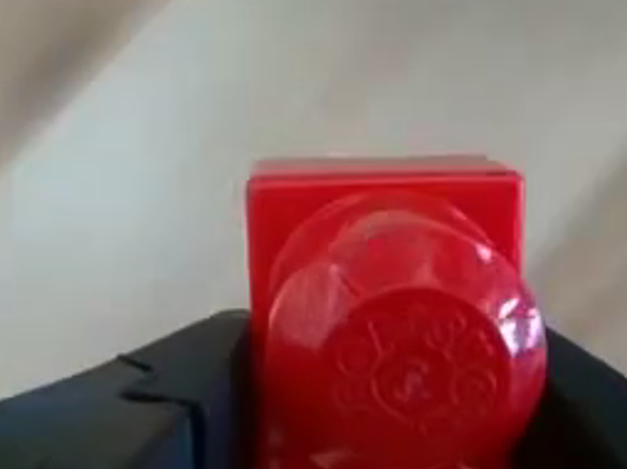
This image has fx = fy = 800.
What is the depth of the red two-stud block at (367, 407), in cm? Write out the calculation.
Actual span ≈ 2.7 cm
Edges: (263, 409), (534, 405)
Span in the image = √((534 - 263)² + (409 - 405)²) = 271 px
Depth = focal length · actual span / span in the image = 800 · 2.7 / 271 = 8.0 cm
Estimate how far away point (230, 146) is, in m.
0.148
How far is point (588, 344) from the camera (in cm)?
14.4
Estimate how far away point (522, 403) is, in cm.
7.5
